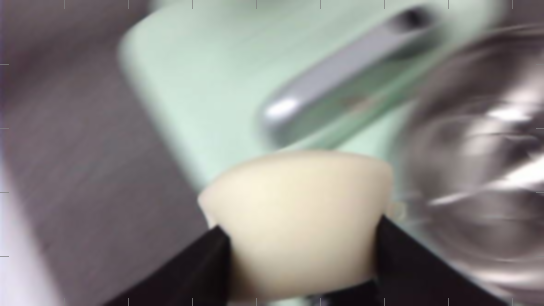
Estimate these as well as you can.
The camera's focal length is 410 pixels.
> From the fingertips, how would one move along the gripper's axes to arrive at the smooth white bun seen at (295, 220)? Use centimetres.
Left: 0.3 cm / up: 1.6 cm / back: 1.8 cm
